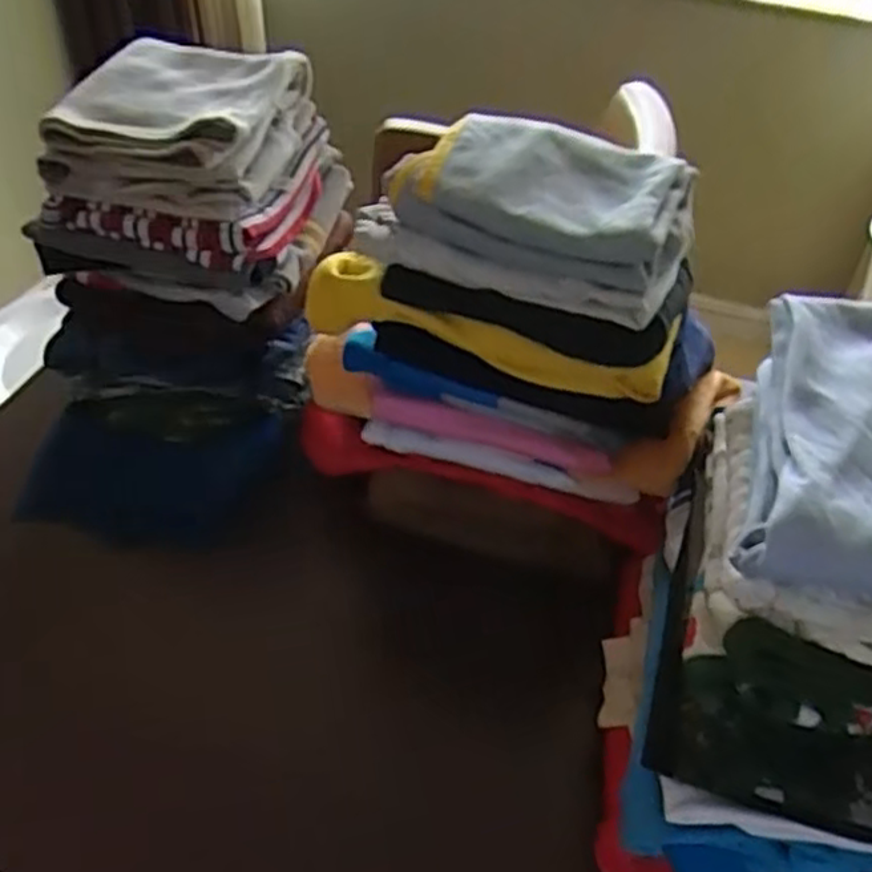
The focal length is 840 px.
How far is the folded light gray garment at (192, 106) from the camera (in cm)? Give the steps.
Edge pixels: (39, 129), (311, 67)
Real size ≈ 24.9 cm
Apparent size = sqrt((311 - 39)^2 + (129 - 67)^2) = 279 px
Distance = focal length * real size / apparent size = 840 * 24.9 / 279 = 75.0 cm
